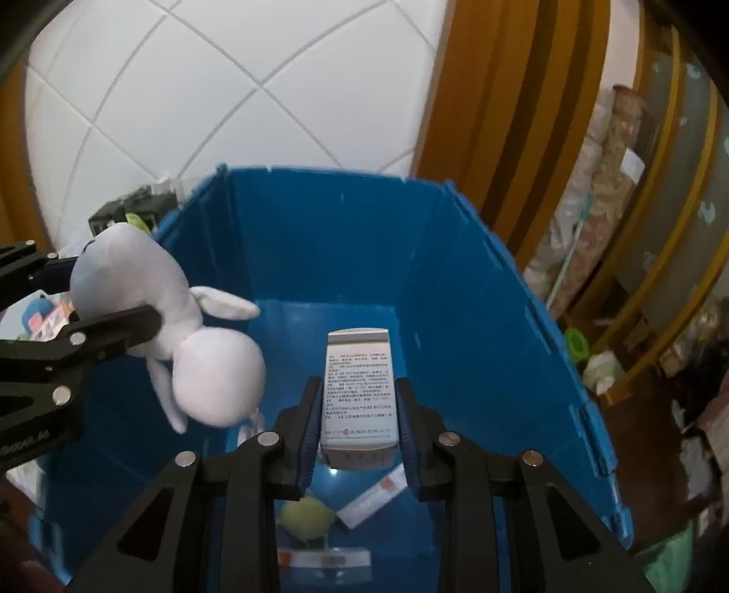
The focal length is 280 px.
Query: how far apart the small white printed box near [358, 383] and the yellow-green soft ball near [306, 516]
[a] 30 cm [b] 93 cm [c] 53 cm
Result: [a]
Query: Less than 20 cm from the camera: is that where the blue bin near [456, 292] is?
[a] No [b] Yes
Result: [a]
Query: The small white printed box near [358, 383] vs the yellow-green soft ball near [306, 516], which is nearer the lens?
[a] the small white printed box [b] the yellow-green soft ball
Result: [a]
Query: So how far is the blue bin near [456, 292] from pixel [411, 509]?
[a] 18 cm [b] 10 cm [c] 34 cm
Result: [c]
